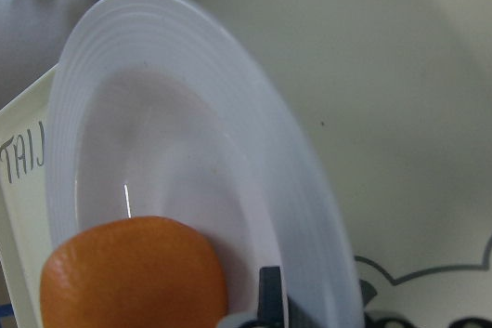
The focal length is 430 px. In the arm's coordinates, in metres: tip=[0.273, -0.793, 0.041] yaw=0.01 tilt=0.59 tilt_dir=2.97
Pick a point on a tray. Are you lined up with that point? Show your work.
Tray: pixel (429, 100)
Going straight down, the gripper lands at: (334, 269)
Gap right in the image ≈ 0.042 m
Gap up in the image ≈ 0.071 m
Image right, in the arm's axes = (cos(yaw), sin(yaw)) = (cos(0.01), sin(0.01)) = (1.000, 0.010)
Image up, in the arm's axes = (-sin(yaw), cos(yaw)) = (-0.010, 1.000)
Move = gap right × image right + gap up × image up = 0.042 × (1.000, 0.010) + 0.071 × (-0.010, 1.000) = (0.041, 0.071) m
Goal = tip + move = (0.273, -0.793) + (0.041, 0.071) = (0.314, -0.722) m
Length of the move = √(0.041² + 0.071²) = 0.082 m
Lined up (within 0.02 m)? 0.082 ≥ 0.02, so no
